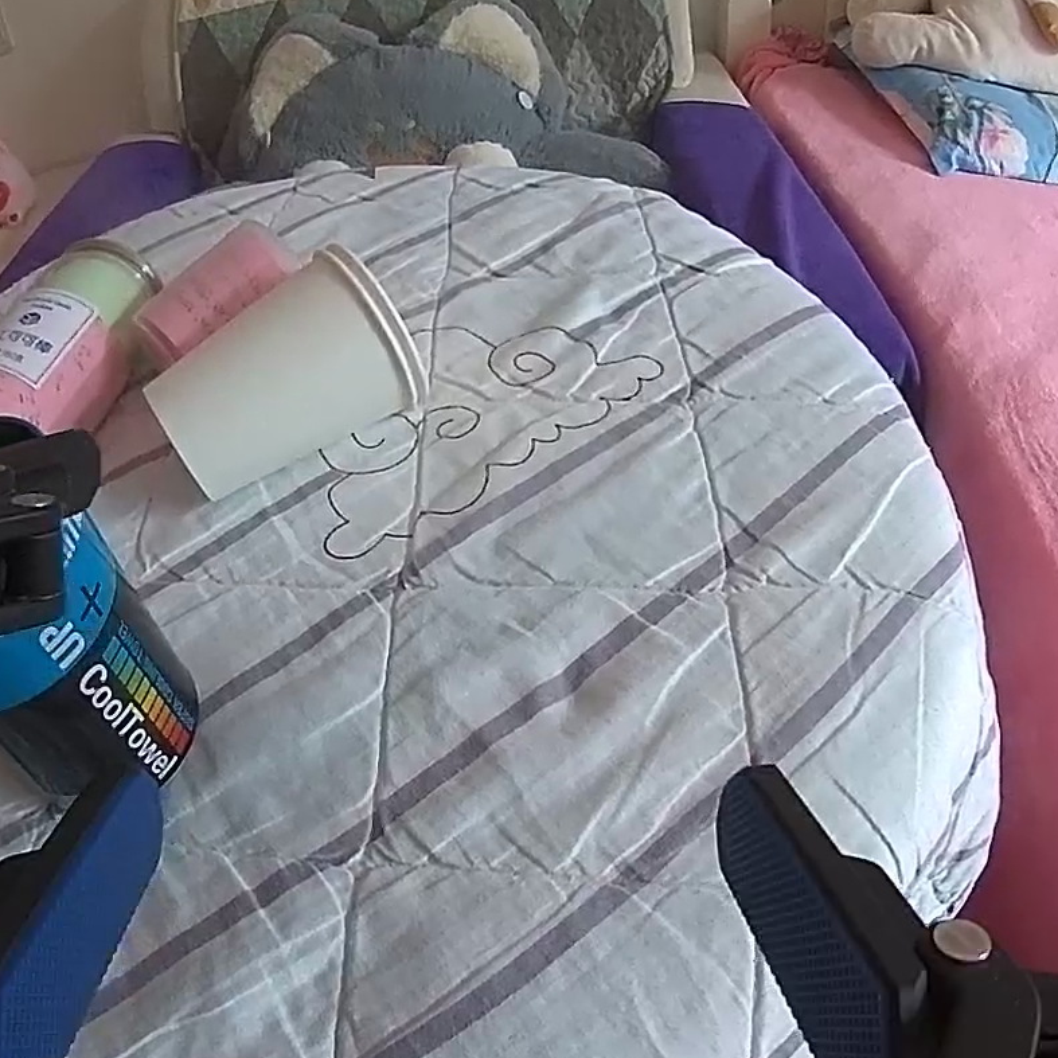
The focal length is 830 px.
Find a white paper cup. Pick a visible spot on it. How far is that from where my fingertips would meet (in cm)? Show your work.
Where the fingertips would meet: pixel (441, 786), depth: about 12.9 cm
White paper cup: pixel (319, 362), depth: about 29.1 cm
Forward = object depth - fingertip depth = 29.1 - 12.9 = 16.2 cm
Right of the fingertips: about -4.2 cm
Down from the fingertips: about -10.7 cm
Total distance = sqrt(forward^2 + right^2 + down^2) = sqrt(16.2^2 + (-4.2)^2 + (-10.7)^2) = 19.9 cm
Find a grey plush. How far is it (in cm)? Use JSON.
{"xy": [409, 101], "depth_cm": 86.5}
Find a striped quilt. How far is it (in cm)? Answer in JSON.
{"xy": [438, 968], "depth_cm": 19.4}
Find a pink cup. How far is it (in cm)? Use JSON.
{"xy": [245, 265], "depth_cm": 33.3}
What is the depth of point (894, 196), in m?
0.72
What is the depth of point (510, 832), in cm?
21.7
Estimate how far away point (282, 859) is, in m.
0.22
